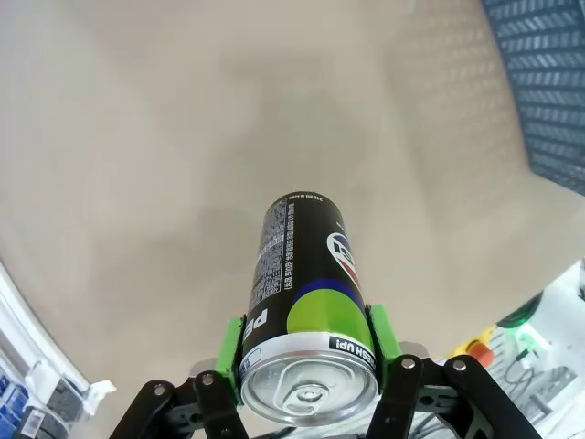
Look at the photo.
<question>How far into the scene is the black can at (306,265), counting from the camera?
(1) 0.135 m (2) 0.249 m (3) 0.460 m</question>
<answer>1</answer>
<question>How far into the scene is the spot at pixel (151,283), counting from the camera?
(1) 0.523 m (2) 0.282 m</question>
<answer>2</answer>
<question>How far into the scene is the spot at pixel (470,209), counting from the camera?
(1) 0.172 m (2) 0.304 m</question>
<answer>2</answer>
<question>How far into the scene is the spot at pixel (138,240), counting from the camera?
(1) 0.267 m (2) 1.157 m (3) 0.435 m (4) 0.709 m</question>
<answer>1</answer>
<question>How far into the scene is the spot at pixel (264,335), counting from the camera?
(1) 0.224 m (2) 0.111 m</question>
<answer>2</answer>
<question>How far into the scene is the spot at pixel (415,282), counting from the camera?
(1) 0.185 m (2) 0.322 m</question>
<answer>2</answer>
